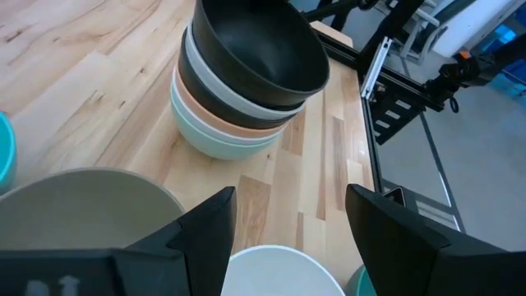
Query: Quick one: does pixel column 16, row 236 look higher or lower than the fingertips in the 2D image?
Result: In the 2D image, pixel column 16, row 236 appears lower than the fingertips.
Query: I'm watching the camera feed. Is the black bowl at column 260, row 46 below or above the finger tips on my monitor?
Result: The black bowl at column 260, row 46 appears above the finger tips in the image.
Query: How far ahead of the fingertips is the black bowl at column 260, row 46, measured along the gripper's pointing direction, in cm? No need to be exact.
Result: In the gripper's forward direction, the gap from the tips to the black bowl at column 260, row 46 measures 27 centimetres.
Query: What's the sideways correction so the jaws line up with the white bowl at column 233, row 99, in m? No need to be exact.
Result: The lateral offset of the white bowl at column 233, row 99 from the gripper fingertips is 0.04 metres to the left.
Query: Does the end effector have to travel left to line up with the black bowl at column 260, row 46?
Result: Yes
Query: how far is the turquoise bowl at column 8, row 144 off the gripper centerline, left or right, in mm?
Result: Relative to the jaws, the side-to-side position of the turquoise bowl at column 8, row 144 is 213 millimetres to the left.
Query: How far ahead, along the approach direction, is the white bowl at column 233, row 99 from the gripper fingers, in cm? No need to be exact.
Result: Along where the gripper points, the separation between its tips and the white bowl at column 233, row 99 is 14 centimetres.
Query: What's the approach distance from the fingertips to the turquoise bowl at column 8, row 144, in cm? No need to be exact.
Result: For the fingertips to be even with the turquoise bowl at column 8, row 144, the arm must advance 10 centimetres.
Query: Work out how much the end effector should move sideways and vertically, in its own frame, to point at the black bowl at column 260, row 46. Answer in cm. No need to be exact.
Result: In the end effector's frame, pointing the fingers straight at the black bowl at column 260, row 46 calls for a shift of 2 centimetres to the left and 6 centimetres up.
